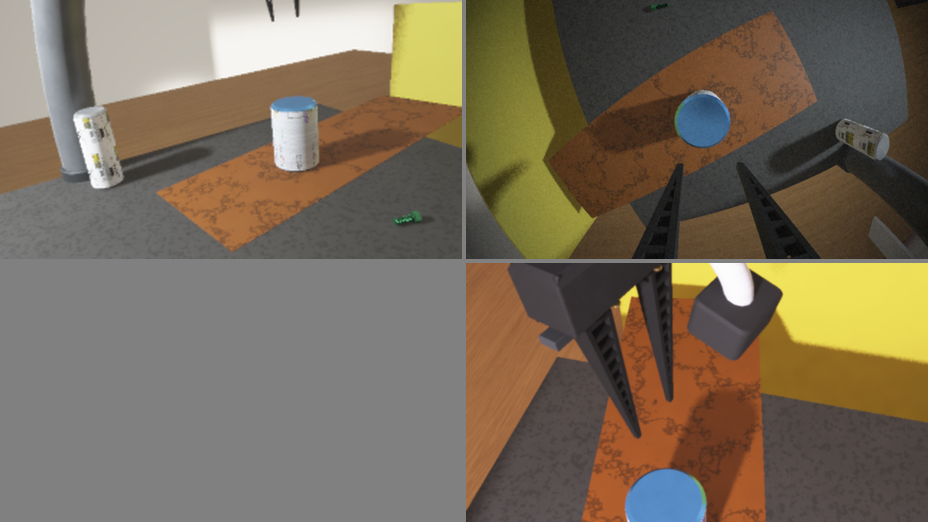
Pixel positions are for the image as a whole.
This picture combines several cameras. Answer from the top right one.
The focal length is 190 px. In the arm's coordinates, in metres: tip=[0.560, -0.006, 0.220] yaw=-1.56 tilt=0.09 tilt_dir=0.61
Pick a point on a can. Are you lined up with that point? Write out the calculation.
Can: at (702, 119)
Spot straight below the gripper: (706, 121)
Error right in the picture ~ -0.006 m
Error up in the picture ~ 0.002 m
Picture right, in the arm's axes = (cos(yaw), sin(yaw)) = (cos(-1.56), sin(-1.56)) = (0.011, -1.000)
Picture up, in the arm's axes = (-sin(yaw), cos(yaw)) = (1.000, 0.011)
Move = error right * picture right + error up * picture up = -0.006 * (0.011, -1.000) + 0.002 * (1.000, 0.011) = (0.002, 0.006) m
Goal = tip + move = (0.560, -0.006) + (0.002, 0.006) = (0.562, 0.000) m
Distance to move = sqrt(0.002**2 + 0.006**2) = 0.006 m
Lined up (within 0.02 m)? 0.006 < 0.02, so yes
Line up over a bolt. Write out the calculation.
Bolt: at (658, 6)
Spot straight below the gripper: (706, 121)
Error right in the picture ~ -0.087 m
Error up in the picture ~ 0.200 m
Picture right, in the arm's axes = (cos(yaw), sin(yaw)) = (cos(-1.56), sin(-1.56)) = (0.011, -1.000)
Picture up, in the arm's axes = (-sin(yaw), cos(yaw)) = (1.000, 0.011)
Move = error right * picture right + error up * picture up = -0.087 * (0.011, -1.000) + 0.200 * (1.000, 0.011) = (0.199, 0.089) m
Goal = tip + move = (0.560, -0.006) + (0.199, 0.089) = (0.759, 0.083) m
Distance to move = sqrt(0.199**2 + 0.089**2) = 0.218 m
Lined up before the move (within 0.02 m)? 0.218 >= 0.02, so no
